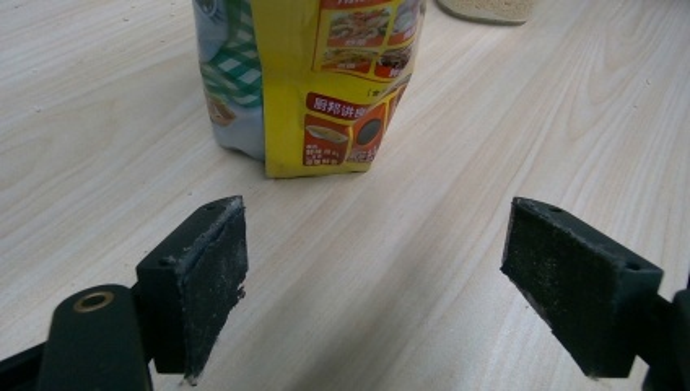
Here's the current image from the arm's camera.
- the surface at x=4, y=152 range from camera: 0.14 meters
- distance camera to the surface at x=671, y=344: 0.06 meters
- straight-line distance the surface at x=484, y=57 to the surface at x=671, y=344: 0.20 meters
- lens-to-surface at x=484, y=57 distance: 0.22 meters
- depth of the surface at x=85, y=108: 0.16 meters
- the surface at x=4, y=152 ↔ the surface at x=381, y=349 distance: 0.17 meters
